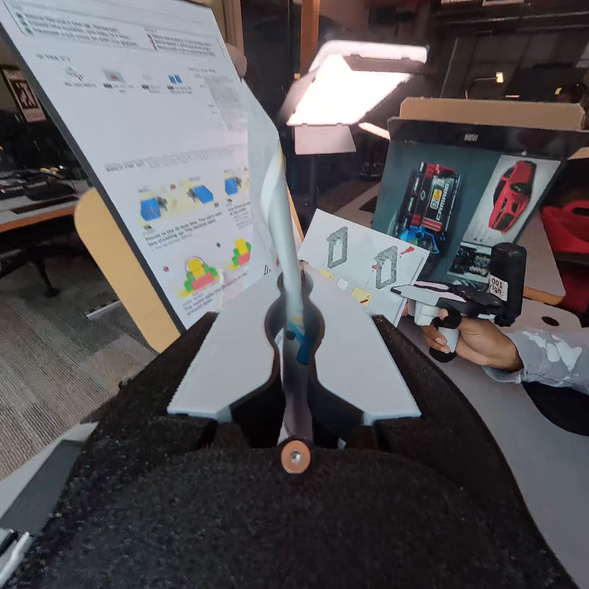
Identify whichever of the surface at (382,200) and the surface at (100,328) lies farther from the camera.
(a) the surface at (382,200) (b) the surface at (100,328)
b
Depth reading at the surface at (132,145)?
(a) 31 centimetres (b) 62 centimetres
a
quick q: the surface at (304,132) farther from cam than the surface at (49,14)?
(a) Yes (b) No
a
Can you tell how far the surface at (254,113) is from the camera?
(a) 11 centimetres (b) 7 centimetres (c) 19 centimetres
a
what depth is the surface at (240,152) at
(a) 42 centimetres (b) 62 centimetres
a
